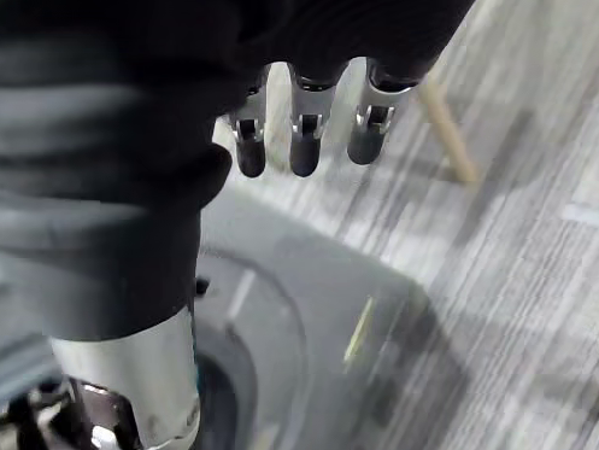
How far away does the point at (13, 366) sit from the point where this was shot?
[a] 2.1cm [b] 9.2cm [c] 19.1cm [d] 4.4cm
c
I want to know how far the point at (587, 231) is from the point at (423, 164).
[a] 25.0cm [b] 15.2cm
a
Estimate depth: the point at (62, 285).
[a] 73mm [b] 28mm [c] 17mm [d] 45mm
d
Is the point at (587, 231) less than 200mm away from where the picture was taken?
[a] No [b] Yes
a
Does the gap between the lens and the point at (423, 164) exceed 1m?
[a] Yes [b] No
b
